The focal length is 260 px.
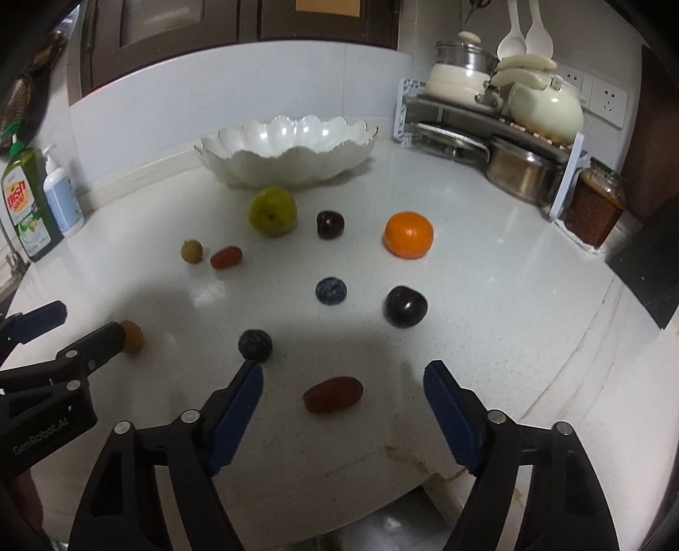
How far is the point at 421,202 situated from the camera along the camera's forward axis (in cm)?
32.1

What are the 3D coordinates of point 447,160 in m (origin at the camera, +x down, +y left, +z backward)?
(-0.294, -0.233, -0.499)

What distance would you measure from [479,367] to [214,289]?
8.29 inches

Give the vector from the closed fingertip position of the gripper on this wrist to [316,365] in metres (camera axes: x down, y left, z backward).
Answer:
(0.009, 0.018, -0.028)

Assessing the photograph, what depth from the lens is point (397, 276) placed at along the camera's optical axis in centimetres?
21.7

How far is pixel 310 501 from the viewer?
3.93 inches

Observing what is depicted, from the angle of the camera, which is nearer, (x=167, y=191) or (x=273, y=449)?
(x=273, y=449)

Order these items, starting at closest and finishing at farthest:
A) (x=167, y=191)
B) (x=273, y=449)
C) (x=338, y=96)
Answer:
(x=273, y=449) < (x=167, y=191) < (x=338, y=96)

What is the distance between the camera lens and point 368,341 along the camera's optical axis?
0.562 feet

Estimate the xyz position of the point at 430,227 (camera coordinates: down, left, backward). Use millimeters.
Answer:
(-57, -78, -220)

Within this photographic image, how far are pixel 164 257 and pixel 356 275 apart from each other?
20.0cm

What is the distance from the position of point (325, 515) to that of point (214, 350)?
124 millimetres

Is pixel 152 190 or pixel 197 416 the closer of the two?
pixel 197 416

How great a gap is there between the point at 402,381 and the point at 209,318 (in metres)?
0.144

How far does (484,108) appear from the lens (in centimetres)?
35.8

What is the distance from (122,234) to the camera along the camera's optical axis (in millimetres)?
264

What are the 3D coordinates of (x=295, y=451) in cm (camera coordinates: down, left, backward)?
(8.5, 2.6, -11.9)

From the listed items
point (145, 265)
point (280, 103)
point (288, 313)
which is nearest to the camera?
point (288, 313)

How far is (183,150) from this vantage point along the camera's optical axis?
15.33 inches

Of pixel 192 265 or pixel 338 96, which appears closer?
pixel 192 265

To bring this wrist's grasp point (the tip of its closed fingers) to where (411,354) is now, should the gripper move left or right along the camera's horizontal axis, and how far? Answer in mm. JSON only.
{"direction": "right", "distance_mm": 44}

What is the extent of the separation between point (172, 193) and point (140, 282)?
22.8cm

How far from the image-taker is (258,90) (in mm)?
382

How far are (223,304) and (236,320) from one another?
0.070 feet

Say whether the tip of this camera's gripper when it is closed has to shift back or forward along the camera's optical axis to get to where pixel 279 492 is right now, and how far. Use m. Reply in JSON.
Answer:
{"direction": "back", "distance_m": 0.028}

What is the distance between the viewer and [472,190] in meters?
0.378

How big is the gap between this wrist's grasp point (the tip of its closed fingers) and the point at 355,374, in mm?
29
